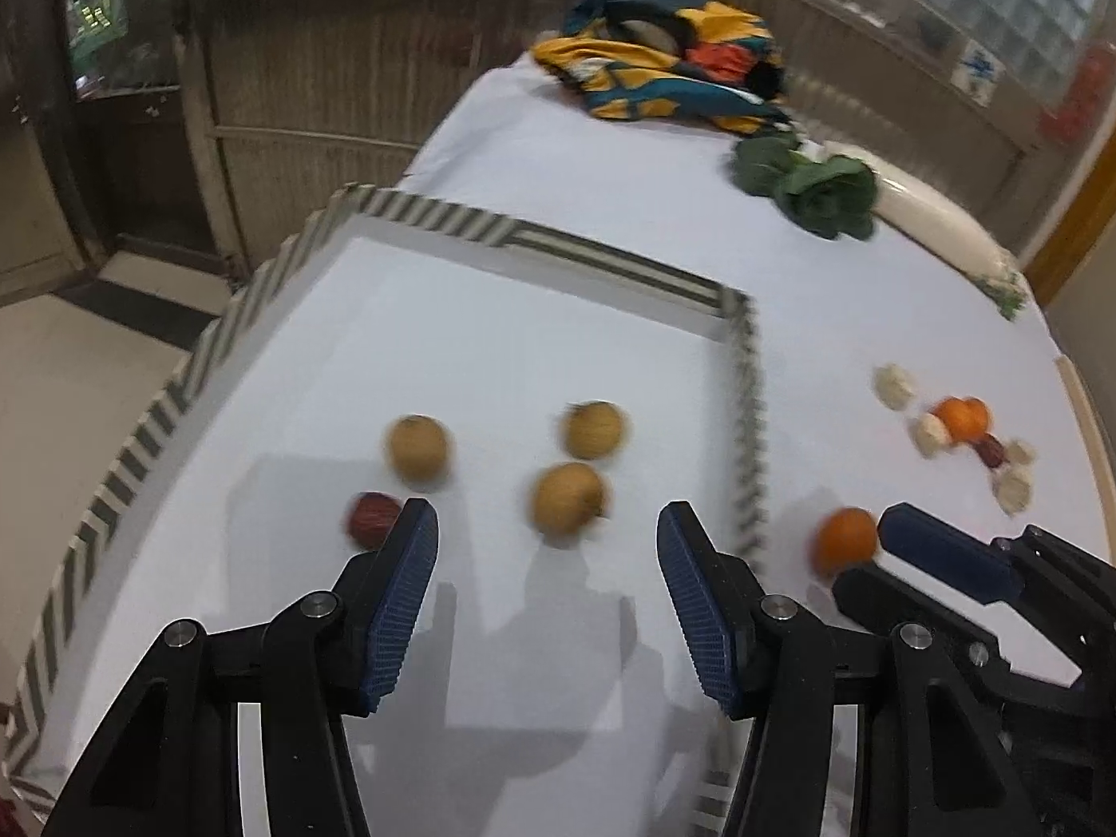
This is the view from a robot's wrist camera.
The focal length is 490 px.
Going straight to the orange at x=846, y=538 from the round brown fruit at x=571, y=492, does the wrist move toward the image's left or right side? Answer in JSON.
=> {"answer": "right"}
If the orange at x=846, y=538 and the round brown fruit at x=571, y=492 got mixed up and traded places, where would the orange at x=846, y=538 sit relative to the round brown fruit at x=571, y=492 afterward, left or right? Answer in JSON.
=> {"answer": "left"}
